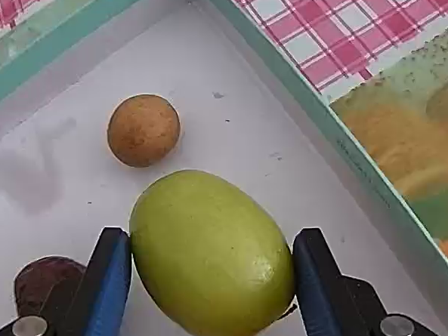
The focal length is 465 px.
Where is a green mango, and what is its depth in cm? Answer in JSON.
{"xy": [214, 257], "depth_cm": 10.5}
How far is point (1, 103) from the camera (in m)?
0.187
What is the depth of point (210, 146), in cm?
16.8
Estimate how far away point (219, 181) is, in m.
0.123
